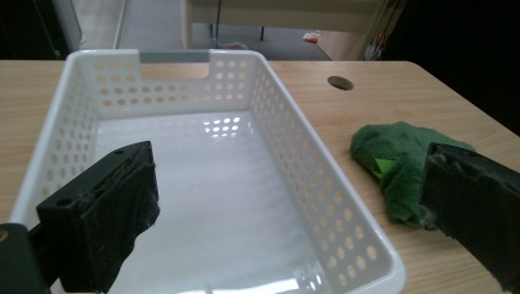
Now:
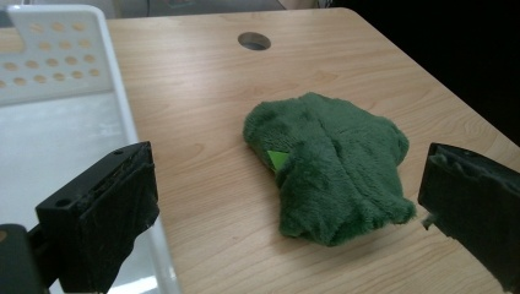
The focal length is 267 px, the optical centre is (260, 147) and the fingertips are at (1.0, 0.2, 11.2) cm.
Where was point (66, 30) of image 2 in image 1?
[236, 66]
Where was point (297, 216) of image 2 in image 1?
[407, 203]
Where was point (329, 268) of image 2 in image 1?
[429, 251]
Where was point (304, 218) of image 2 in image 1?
[414, 205]
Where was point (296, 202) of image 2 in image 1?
[405, 194]
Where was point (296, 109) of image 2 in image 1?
[395, 131]
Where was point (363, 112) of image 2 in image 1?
[447, 137]
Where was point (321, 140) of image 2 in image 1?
[420, 152]
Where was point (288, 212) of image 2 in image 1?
[399, 201]
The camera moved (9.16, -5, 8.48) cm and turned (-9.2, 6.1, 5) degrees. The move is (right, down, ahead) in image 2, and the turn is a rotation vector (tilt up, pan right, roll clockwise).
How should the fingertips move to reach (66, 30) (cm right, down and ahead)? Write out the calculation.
In image 1: (236, 66)
Lens distortion: small
With the camera's turn undone = (236, 66) rotated by (9.2, -6.1, -5) degrees = (195, 18)
Shift in x = 195 - 66 = 129 px
Pixels from centre = 195 - 260 = -65 px
Depth = (focal length * move right - pixels from centre * move ahead) / shift = (267 * 9.16 - (-65) * 8.48) / 129 = (2445.72 - (-551.2)) / 129 = 2996.92 / 129 = 23.2 cm
Right of the camera: about -17.0 cm
Down from the camera: about -10.4 cm
Offset = (right, down, depth) - fingertips = (-17.0, -10.4, 23.2) - (1.0, 0.2, 11.2) = (-18.0, -10.6, 12.0) cm
Would the fingertips close on that exact spot? no
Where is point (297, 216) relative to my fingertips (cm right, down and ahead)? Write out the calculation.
In image 1: (407, 203)
Lens distortion: small
With the camera's turn undone = (407, 203) rotated by (9.2, -6.1, -5) degrees = (372, 147)
Shift in x = 372 - 297 = 75 px
Pixels from centre = 372 - 260 = 112 px
Depth = (focal length * move right - pixels from centre * move ahead) / shift = (267 * 9.16 - 112 * 8.48) / 75 = (2445.72 - 949.76) / 75 = 1495.96 / 75 = 19.9 cm
Right of the camera = (x - centre x) * depth / focal length = (297 - 260) * 19.9 / 267 = 2.8 cm
Down from the camera = (y - centre y) * depth / focal length = (216 - 147) * 19.9 / 267 = 5.1 cm
Offset = (right, down, depth) - fingertips = (2.8, 5.1, 19.9) - (1.0, 0.2, 11.2) = (1.8, 4.9, 8.7) cm
Would the fingertips close on that exact spot? no
